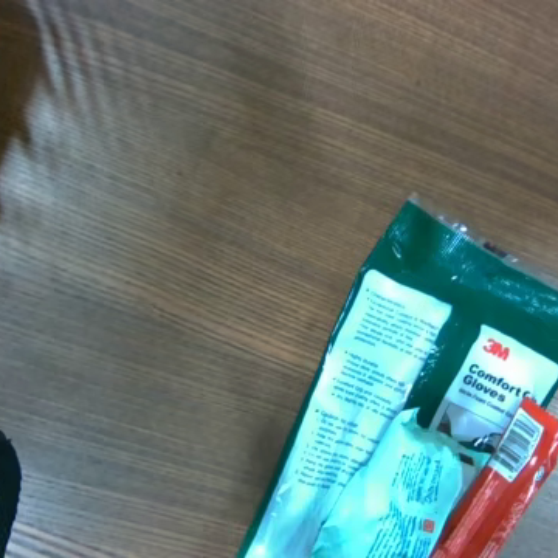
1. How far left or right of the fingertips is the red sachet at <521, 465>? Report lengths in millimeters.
Best guess: 105 millimeters right.
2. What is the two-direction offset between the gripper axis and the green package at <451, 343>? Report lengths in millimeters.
Move 80 millimeters right and 78 millimeters down.
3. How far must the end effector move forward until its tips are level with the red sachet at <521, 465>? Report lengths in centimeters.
Something like 10.6 centimeters.
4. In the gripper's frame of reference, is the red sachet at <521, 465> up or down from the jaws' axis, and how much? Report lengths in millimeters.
It's 113 millimeters down.
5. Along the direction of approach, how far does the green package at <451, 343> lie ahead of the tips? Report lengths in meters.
Roughly 0.158 meters ahead of the tips.
